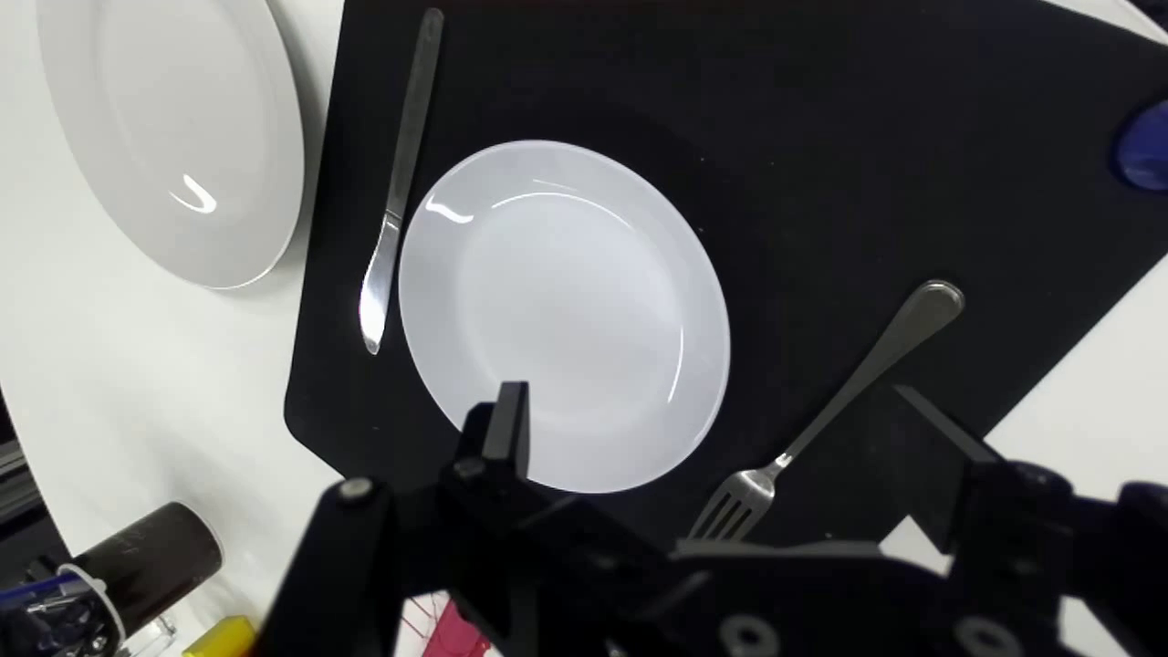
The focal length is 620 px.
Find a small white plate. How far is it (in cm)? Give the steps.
Position in the image: (566, 309)
Edge pixels: (418, 209), (714, 419)
Apparent span = sqrt((714 - 418)**2 + (419 - 209)**2) = 363 px
Actual span ~ 18.8 cm
Depth = focal length * actual span / apparent span = 620 * 18.8 / 363 = 32.1 cm
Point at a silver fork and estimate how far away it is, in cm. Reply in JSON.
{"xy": [849, 389], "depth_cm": 28.0}
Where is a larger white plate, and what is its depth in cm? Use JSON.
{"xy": [191, 136], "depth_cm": 41.5}
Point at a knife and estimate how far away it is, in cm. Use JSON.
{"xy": [402, 165], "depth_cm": 34.9}
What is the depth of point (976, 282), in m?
0.25
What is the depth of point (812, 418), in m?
0.29
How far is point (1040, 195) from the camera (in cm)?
22.7
